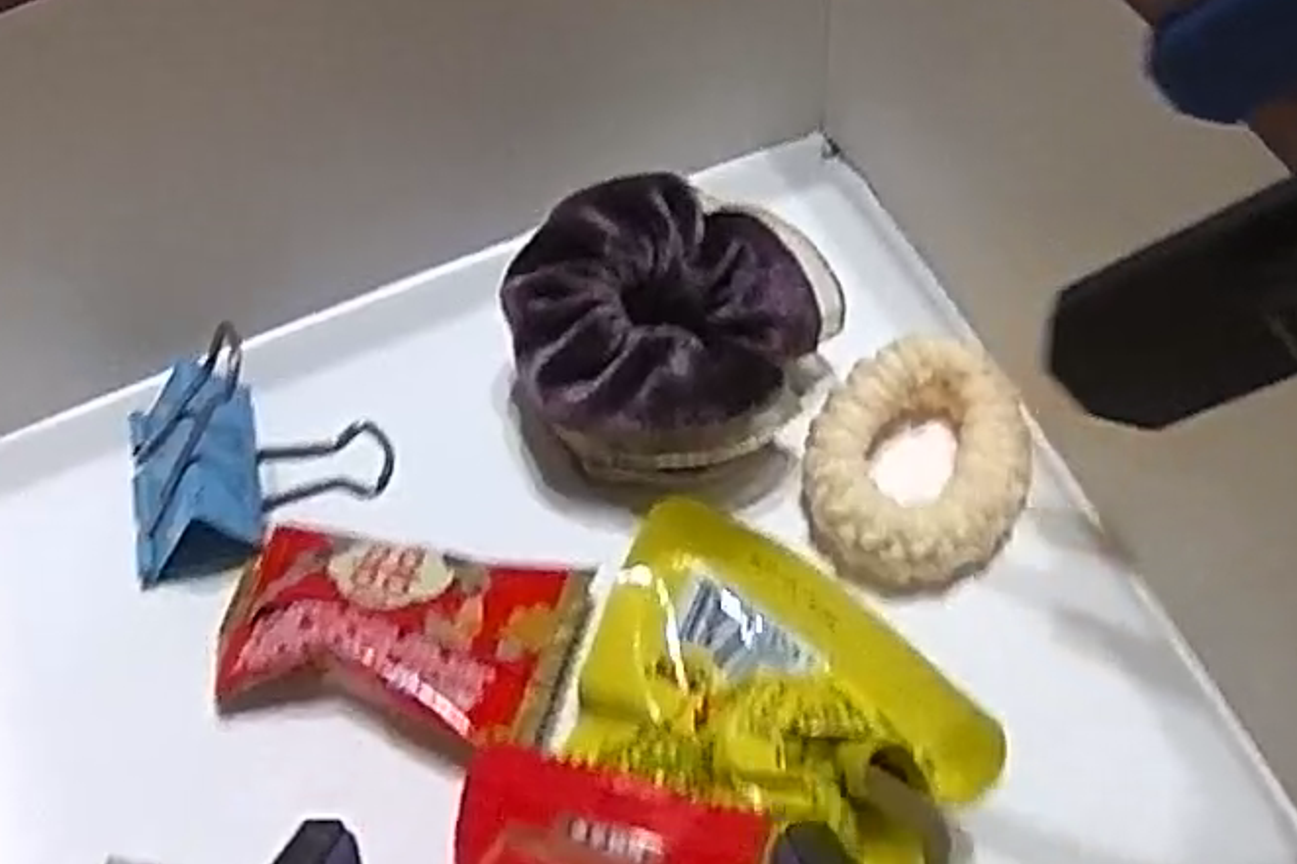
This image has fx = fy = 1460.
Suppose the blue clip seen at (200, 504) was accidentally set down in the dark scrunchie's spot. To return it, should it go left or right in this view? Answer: left
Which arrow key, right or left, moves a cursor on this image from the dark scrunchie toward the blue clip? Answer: left
